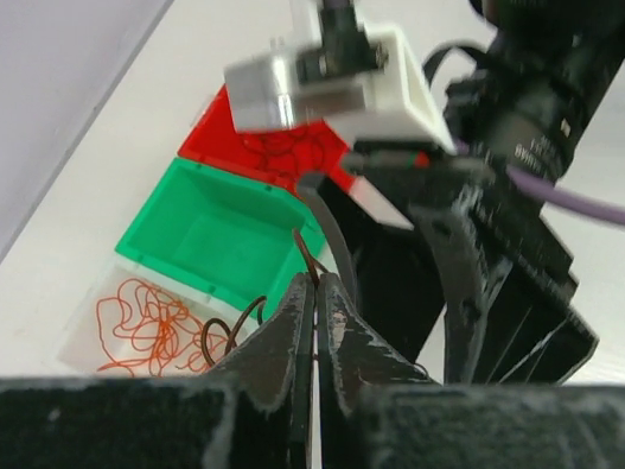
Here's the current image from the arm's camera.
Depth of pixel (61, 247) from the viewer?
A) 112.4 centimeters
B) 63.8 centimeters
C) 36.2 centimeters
B)
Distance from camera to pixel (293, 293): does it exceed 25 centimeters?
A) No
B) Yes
A)
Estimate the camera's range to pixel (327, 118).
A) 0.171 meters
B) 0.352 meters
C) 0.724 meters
A)
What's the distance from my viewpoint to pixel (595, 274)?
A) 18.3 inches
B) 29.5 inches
A)
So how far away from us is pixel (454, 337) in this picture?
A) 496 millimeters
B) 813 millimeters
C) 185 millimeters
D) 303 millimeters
C)
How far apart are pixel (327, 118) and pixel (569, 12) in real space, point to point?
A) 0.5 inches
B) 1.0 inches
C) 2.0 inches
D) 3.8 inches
D)
